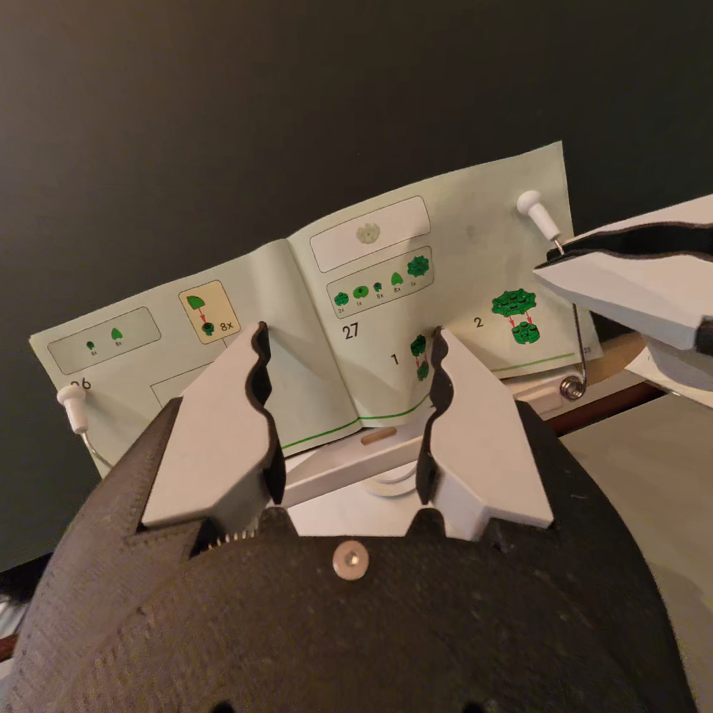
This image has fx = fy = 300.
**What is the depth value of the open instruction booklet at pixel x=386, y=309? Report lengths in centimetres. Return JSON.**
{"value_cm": 14.1}

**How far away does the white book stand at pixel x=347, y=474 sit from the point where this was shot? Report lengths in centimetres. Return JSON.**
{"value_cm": 14.4}

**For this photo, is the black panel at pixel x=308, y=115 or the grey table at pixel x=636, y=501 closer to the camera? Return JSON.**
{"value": "black panel"}

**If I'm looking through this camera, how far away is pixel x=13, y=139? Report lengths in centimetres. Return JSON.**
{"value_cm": 12.7}

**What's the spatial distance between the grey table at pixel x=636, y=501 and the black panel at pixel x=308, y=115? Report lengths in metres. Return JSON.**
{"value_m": 0.318}

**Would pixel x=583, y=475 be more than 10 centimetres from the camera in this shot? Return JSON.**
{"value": false}

